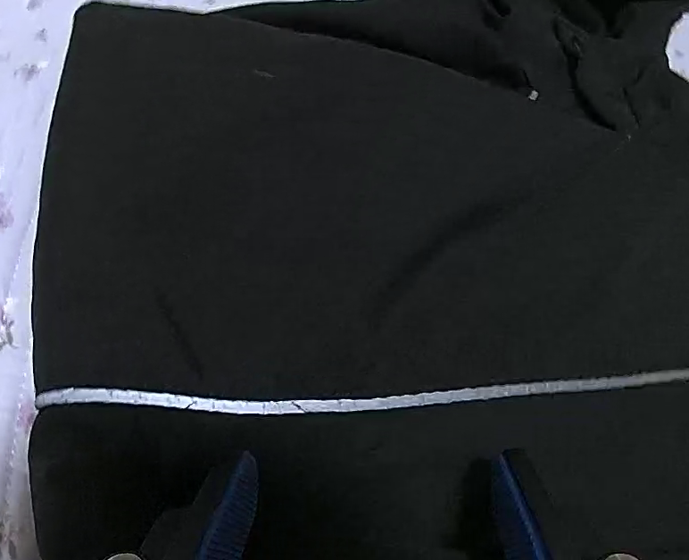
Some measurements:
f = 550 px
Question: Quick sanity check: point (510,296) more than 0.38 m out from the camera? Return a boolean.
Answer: False

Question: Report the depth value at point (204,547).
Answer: 7.9 cm.

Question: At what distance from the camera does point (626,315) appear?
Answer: 16.5 cm.

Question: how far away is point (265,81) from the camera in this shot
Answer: 17.7 cm.

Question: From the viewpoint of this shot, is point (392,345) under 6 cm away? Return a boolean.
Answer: False

